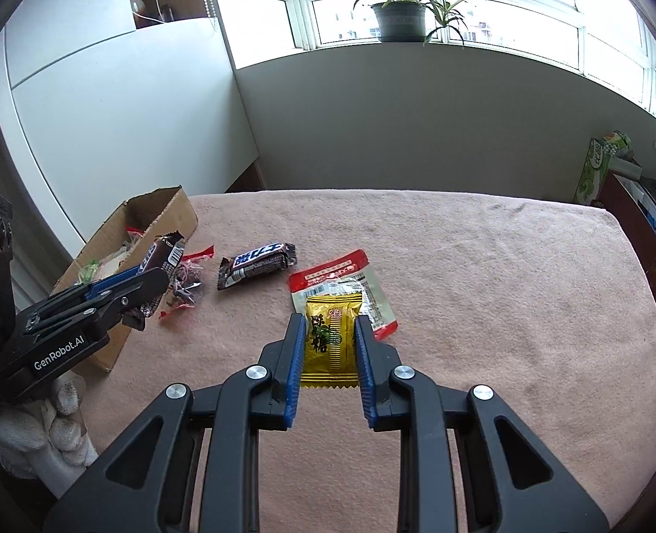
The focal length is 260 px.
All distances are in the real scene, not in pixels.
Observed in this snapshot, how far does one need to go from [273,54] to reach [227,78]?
326 millimetres

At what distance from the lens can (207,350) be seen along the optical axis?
0.686 feet

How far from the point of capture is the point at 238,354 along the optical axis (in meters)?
0.20

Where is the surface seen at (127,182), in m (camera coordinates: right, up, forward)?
(-0.395, 0.159, 0.388)

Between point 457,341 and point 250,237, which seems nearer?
point 457,341

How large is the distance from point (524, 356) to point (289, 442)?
0.610 feet

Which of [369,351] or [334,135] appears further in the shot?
[334,135]

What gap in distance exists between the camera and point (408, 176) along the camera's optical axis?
2.447 ft

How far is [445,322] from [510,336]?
2.31 inches

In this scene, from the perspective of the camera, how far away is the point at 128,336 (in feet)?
0.75

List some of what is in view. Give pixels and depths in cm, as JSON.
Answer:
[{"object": "yellow candy packet", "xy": [329, 337], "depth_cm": 11.3}]

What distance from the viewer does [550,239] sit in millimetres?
220

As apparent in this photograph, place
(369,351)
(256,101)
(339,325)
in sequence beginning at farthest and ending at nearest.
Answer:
(256,101), (339,325), (369,351)

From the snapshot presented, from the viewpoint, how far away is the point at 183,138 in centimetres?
50.6

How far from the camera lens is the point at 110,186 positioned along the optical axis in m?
0.35

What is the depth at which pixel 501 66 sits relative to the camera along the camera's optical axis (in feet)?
1.34

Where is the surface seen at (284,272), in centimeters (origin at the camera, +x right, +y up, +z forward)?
(-4.3, -0.6, 25.9)

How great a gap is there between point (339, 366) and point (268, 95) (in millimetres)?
791
